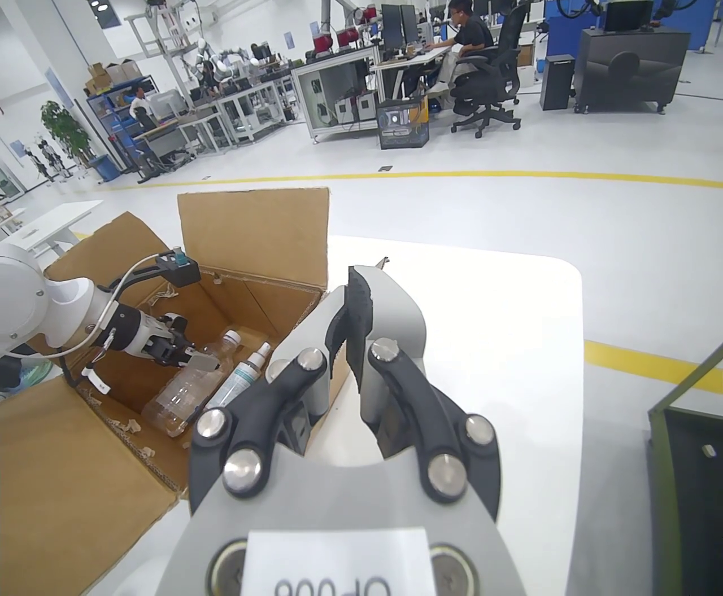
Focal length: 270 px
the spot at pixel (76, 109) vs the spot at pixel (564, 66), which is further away My answer is the spot at pixel (76, 109).
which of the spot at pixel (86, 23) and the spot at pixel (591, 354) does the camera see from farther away I'd go with the spot at pixel (86, 23).
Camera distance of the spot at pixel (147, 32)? Depth: 14.2 feet.
